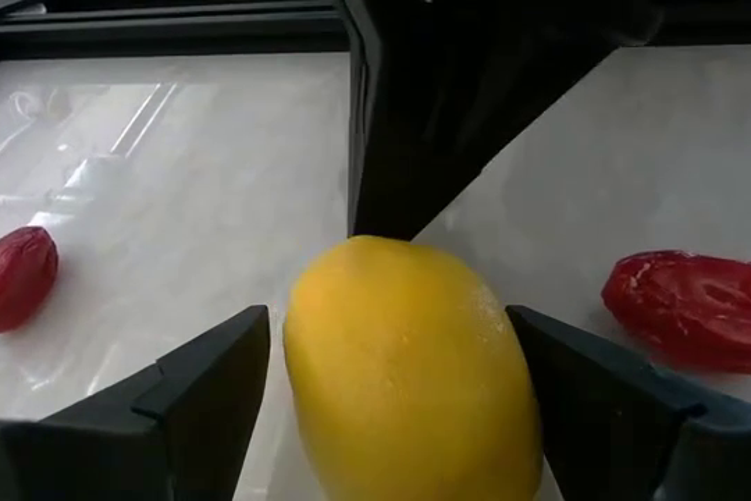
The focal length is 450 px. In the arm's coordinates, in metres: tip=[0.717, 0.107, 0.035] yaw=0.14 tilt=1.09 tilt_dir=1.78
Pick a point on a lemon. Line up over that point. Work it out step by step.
Lemon: pixel (409, 369)
Going straight down, the gripper lands at: (389, 333)
Gap right in the picture ≈ 0.004 m
Gap up in the picture ≈ -0.020 m
Picture right, in the arm's axes = (cos(yaw), sin(yaw)) = (cos(0.14), sin(0.14)) = (0.990, 0.140)
Picture up, in the arm's axes = (-sin(yaw), cos(yaw)) = (-0.140, 0.990)
Move = gap right × picture right + gap up × picture up = 0.004 × (0.990, 0.140) + (-0.020) × (-0.140, 0.990) = (0.007, -0.019) m
New position = tip + move = (0.717, 0.107) + (0.007, -0.019) = (0.724, 0.088) m
Length of the move = √(0.007² + (-0.019)²) = 0.02025 m
Lined up to begin with (within 0.02 m)? 0.02025 ≥ 0.02, so no
